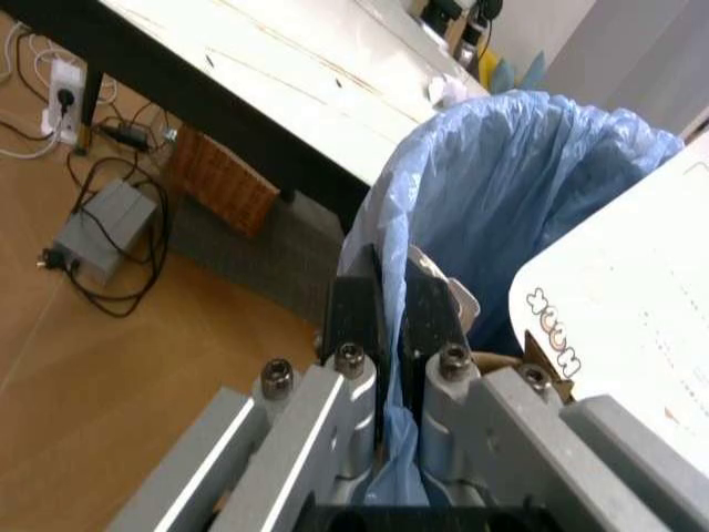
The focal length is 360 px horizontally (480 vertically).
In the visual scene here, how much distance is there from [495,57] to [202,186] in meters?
2.265

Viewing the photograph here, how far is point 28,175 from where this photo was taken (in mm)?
966

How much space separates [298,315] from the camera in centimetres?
126.6

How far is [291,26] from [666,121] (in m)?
1.418

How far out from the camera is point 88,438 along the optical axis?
758 mm

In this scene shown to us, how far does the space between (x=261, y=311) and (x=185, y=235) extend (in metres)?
0.295

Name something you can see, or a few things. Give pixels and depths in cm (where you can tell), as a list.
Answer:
- wicker basket (222, 178): 106.1 cm
- crinkled light-blue bag (520, 188)
- power brick (109, 226): 97.2 cm

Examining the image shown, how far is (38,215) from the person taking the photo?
3.051 feet

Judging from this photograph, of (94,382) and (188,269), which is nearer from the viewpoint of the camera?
(94,382)

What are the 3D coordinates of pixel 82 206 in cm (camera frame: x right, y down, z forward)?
(-71.9, -12.9, 95.8)

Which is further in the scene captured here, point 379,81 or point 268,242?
point 268,242

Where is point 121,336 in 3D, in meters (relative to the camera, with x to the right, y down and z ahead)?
(-0.576, 0.124, 0.899)

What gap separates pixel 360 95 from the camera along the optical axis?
437mm

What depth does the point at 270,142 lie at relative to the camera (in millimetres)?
301

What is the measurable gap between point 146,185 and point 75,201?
0.661ft

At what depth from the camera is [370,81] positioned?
1.606ft

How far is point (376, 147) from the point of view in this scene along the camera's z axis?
15.15 inches

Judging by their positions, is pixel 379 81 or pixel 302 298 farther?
pixel 302 298
